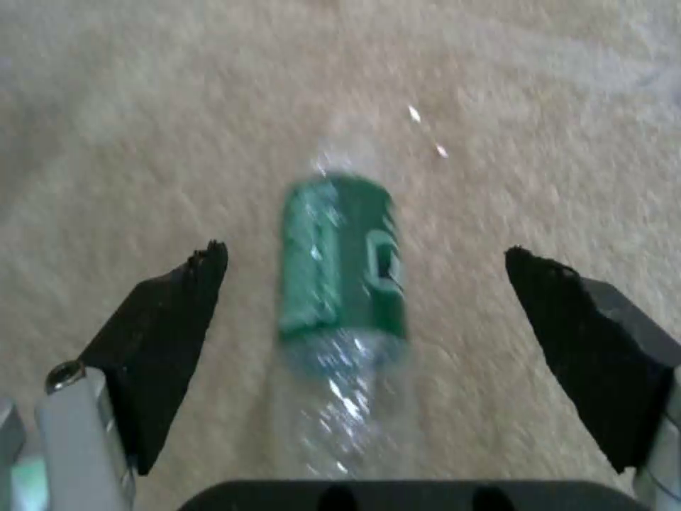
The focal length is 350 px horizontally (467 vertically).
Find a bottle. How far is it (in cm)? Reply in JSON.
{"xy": [344, 414], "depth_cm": 13.0}
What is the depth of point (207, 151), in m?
0.24
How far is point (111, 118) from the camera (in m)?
0.25
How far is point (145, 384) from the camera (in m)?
0.07
